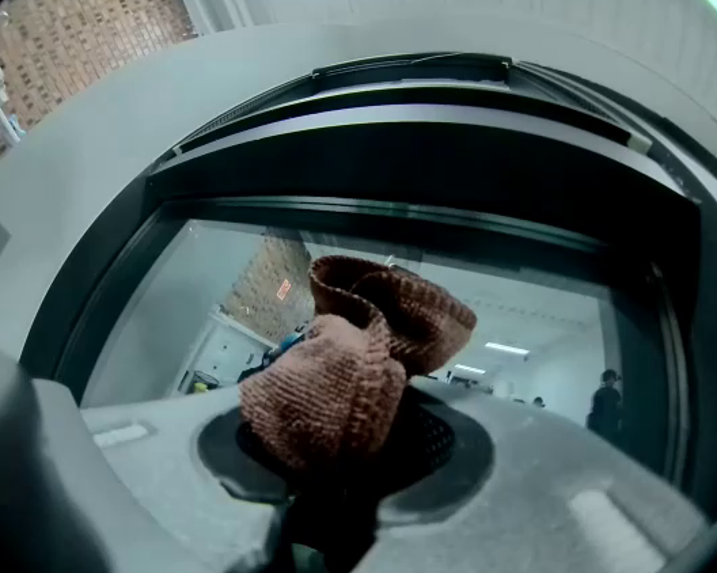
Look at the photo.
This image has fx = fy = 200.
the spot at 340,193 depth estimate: 212 millimeters.
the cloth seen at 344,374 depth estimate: 63 millimeters.
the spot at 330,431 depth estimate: 59 millimeters.
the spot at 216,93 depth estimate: 406 millimeters.
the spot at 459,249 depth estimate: 219 millimeters.
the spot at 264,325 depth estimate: 2753 millimeters.
